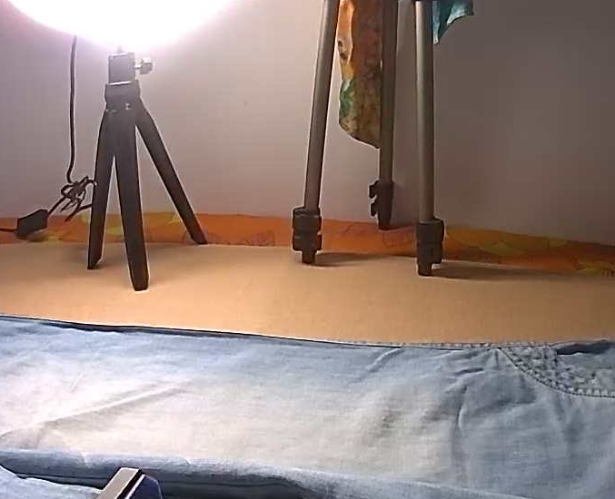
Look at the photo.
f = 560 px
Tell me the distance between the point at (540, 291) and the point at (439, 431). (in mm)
They're about 196 mm apart.

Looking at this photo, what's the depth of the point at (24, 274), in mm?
About 526 mm.

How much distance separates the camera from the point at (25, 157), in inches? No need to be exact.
Estimated at 25 in.

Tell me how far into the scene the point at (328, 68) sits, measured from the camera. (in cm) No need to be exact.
43 cm or so.

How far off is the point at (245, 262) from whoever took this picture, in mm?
The camera is 508 mm from the point at (245, 262).

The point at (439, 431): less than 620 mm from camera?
Yes.

